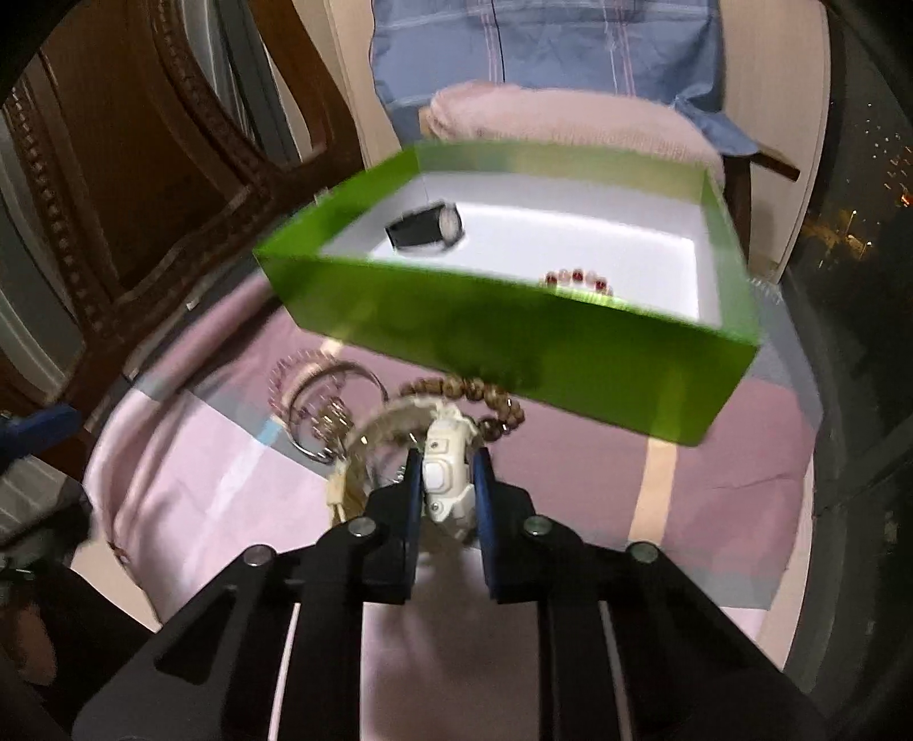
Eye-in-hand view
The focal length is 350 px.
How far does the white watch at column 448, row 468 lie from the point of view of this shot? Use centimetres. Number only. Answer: 11.0
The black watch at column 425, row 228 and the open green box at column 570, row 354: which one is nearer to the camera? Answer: open green box
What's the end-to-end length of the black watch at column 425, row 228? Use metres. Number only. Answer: 0.063
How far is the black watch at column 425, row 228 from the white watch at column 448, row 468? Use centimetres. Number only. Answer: 21.7
